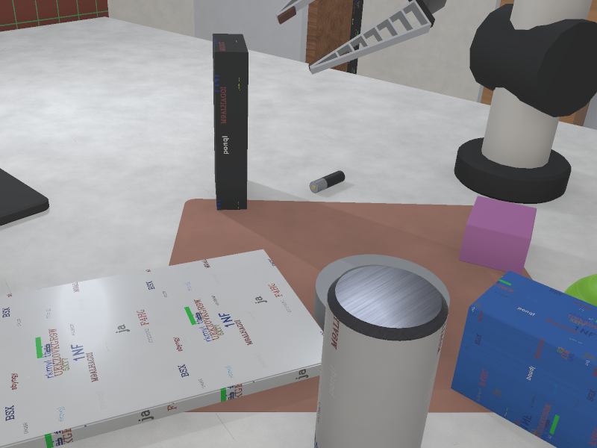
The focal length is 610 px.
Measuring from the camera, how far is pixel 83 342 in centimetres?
45.4

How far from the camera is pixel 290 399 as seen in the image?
16.88 inches

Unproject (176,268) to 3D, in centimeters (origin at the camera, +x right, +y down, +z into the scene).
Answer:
(-10.9, 4.0, 54.7)

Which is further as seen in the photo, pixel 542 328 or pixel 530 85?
pixel 530 85

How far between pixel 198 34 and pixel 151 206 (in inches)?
69.97

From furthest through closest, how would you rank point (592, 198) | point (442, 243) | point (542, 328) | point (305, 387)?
1. point (592, 198)
2. point (442, 243)
3. point (305, 387)
4. point (542, 328)

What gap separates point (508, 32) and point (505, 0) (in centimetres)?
128.3

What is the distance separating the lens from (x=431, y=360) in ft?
1.070

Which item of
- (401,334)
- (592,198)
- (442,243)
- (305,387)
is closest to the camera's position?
(401,334)

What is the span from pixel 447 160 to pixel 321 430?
54.4 cm

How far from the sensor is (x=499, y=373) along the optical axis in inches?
16.25

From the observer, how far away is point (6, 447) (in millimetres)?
369

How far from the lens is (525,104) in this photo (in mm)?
697

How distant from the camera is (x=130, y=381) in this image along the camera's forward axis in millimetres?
420

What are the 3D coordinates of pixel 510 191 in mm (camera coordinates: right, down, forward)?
(248, -38, 718)

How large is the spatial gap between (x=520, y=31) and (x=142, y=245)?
1.527 feet

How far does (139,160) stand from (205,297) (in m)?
0.332

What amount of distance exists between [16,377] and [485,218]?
43.0 centimetres

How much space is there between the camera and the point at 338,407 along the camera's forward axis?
34.3 centimetres

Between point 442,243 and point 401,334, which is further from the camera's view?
point 442,243

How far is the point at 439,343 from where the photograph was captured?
1.075ft

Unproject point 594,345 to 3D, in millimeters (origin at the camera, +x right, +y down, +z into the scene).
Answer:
(183, 75, 380)
